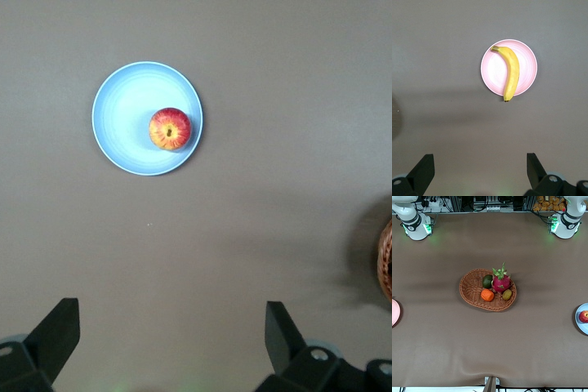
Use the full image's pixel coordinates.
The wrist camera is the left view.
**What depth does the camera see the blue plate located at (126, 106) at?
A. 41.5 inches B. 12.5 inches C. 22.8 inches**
C

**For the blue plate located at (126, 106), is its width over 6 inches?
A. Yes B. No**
A

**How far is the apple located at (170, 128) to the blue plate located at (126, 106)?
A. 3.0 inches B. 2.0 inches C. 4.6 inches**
C

